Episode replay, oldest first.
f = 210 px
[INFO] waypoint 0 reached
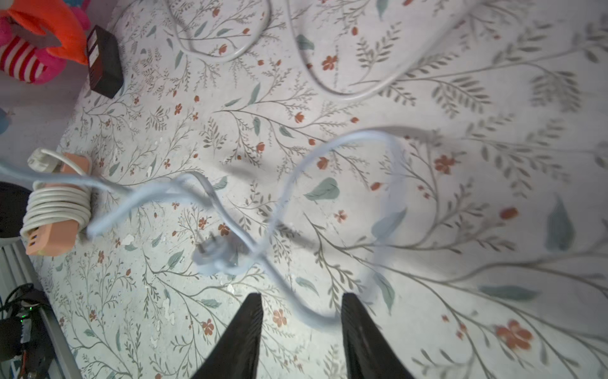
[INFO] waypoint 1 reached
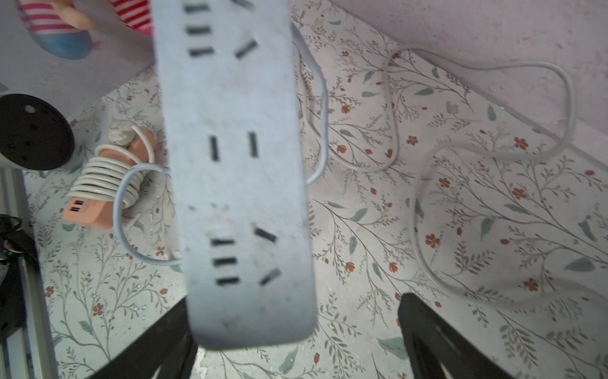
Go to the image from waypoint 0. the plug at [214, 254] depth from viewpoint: 220 mm
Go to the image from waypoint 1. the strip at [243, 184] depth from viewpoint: 67 mm
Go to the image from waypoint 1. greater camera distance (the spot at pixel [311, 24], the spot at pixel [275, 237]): the spot at pixel [311, 24]
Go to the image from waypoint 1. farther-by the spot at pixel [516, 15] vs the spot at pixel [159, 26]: 228 mm
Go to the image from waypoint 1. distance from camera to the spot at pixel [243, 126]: 66 mm
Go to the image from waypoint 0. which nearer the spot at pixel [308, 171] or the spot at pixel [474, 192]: the spot at pixel [474, 192]
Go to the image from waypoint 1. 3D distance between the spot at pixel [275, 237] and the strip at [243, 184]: 19 mm
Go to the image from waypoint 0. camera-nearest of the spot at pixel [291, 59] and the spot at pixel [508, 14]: the spot at pixel [508, 14]
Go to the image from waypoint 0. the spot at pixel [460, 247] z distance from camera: 147 mm
